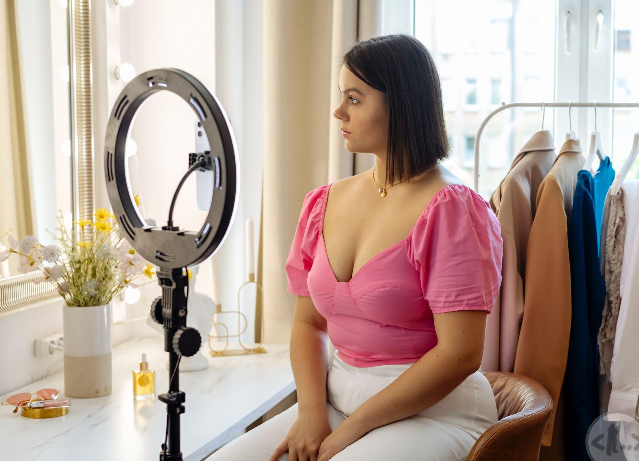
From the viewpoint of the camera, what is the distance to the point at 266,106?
1.92m

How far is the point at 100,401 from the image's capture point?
1.42 m

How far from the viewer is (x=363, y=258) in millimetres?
1159

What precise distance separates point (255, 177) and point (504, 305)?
102 cm

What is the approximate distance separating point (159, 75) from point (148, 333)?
1565 millimetres

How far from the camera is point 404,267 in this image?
1108 mm

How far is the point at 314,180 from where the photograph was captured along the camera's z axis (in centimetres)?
194

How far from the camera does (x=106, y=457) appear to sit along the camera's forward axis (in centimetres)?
113

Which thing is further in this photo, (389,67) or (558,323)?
(558,323)

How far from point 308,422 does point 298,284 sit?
327mm

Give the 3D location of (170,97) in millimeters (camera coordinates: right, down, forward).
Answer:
(-508, -452, 2043)

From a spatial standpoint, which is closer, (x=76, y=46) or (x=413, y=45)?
(x=413, y=45)

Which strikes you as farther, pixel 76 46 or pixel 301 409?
pixel 76 46

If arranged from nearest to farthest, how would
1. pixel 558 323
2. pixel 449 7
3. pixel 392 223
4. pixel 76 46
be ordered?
pixel 392 223 → pixel 558 323 → pixel 76 46 → pixel 449 7

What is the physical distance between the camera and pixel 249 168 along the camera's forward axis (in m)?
2.14

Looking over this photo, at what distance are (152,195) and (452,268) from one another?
1345 millimetres

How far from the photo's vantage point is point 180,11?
79.6 inches

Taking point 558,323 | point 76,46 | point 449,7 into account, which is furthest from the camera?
point 449,7

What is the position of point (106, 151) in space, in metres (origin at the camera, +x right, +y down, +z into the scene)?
(-0.27, -0.10, 0.75)

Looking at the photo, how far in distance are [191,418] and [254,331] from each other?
0.77 meters

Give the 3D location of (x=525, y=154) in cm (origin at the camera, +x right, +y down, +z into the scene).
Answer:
(54, -20, 159)

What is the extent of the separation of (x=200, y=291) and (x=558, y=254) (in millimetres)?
1209

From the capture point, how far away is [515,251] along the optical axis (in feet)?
4.83
